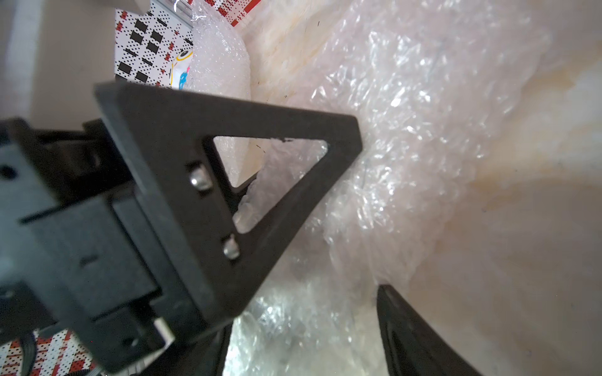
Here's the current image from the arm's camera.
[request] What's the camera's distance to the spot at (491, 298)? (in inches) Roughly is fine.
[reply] 4 in
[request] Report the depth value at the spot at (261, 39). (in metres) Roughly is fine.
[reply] 0.41 m
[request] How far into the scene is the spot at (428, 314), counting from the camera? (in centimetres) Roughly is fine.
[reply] 12 cm
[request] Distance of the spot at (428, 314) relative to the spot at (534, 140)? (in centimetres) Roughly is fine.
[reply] 10 cm
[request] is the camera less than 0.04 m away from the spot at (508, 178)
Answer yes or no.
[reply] no
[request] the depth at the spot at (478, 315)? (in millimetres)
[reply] 104 mm
